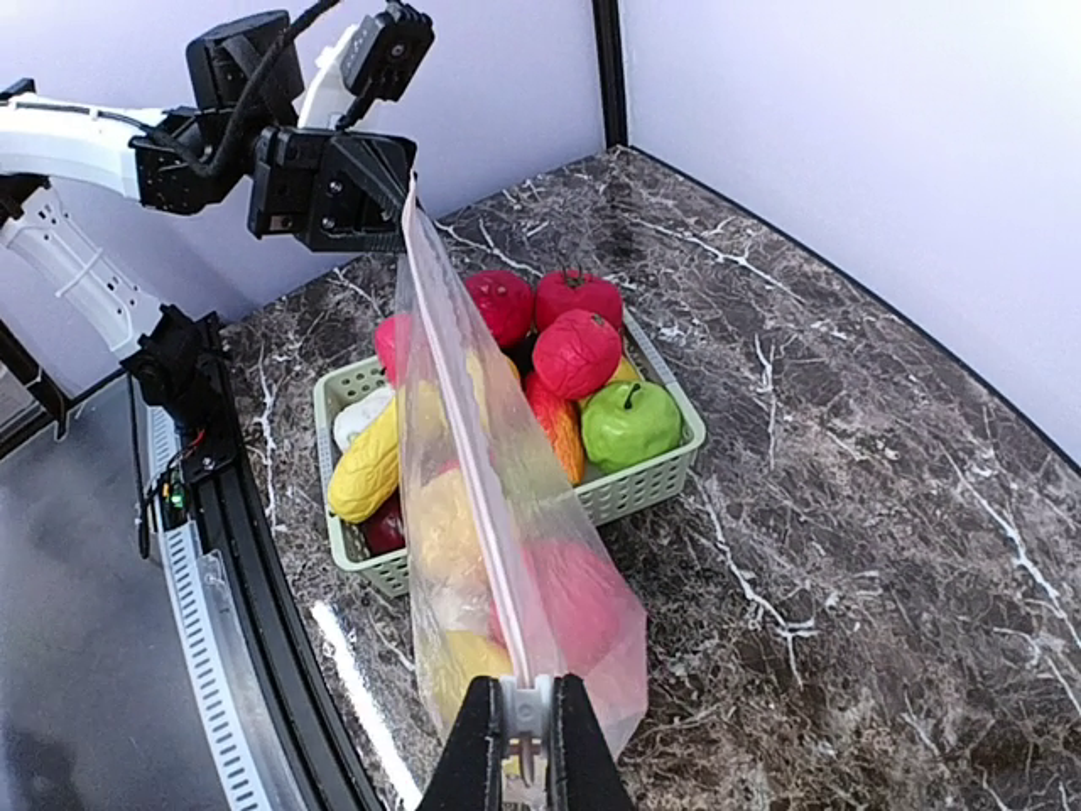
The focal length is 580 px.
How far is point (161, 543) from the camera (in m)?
0.521
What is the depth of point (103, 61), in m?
0.470
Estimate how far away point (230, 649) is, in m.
0.440
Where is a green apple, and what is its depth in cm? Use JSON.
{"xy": [632, 421], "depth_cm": 41.7}
